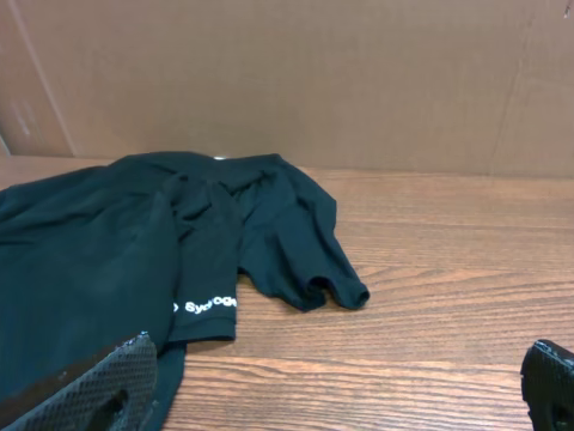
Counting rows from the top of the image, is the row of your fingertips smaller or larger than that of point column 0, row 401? smaller
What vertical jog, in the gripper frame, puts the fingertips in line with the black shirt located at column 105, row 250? down by 11.9 cm
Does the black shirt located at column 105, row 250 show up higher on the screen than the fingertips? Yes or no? yes
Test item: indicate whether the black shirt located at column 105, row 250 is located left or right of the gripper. left
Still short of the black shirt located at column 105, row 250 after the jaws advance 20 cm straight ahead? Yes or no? yes
